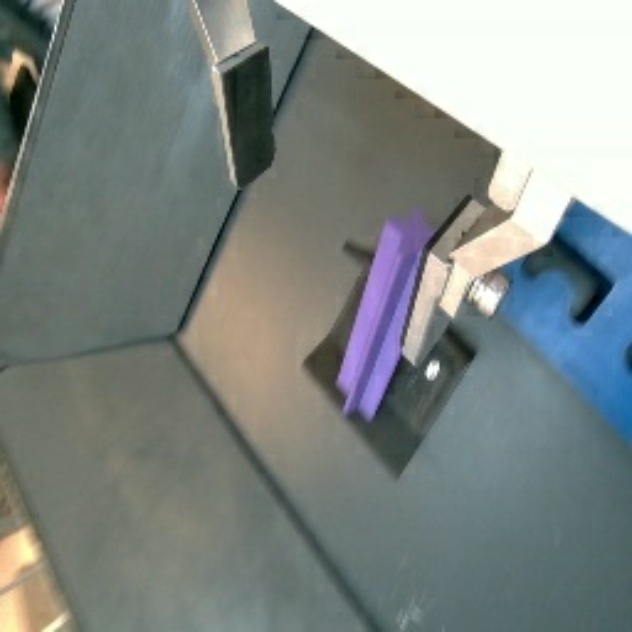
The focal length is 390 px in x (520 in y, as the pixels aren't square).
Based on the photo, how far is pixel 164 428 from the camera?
453mm

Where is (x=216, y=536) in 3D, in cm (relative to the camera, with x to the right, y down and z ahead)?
(-9.8, 17.6, 40.6)

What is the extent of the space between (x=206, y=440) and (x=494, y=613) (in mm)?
318

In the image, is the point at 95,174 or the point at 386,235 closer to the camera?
the point at 386,235

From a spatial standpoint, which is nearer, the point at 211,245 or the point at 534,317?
the point at 534,317

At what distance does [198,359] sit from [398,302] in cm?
29.7

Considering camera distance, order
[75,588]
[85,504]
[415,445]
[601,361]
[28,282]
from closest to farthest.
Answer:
[601,361], [415,445], [75,588], [85,504], [28,282]

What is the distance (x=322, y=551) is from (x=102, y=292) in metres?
0.34

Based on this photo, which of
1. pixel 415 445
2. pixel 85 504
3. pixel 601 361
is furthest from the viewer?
pixel 85 504

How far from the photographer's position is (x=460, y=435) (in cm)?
34.6

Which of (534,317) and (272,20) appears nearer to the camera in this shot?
(534,317)

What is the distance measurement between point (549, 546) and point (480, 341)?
0.449 feet

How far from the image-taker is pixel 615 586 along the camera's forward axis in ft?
0.97

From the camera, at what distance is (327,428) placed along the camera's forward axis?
0.41 metres

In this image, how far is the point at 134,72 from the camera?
1.287ft

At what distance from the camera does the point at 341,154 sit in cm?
39.6

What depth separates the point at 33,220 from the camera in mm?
424

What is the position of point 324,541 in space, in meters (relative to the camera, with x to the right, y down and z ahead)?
(0.017, 0.182, 0.411)

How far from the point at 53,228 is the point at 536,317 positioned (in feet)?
1.59

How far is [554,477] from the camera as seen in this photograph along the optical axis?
313 millimetres

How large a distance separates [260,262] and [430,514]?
10.44 inches

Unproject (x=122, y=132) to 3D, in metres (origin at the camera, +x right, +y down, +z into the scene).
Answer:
(-0.200, -0.148, 0.409)

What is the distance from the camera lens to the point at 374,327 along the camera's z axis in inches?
11.38
